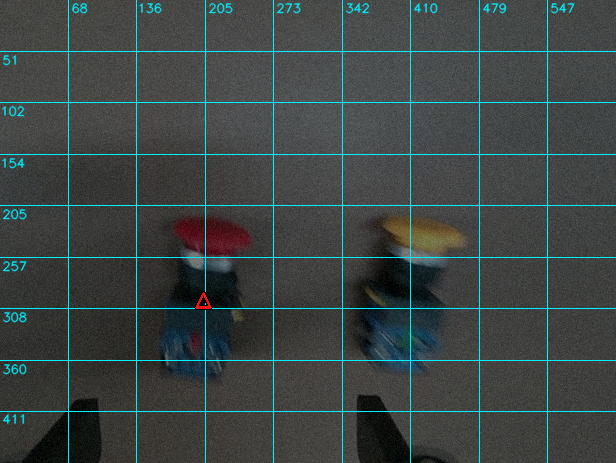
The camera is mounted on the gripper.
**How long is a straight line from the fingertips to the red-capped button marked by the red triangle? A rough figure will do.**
7 cm.

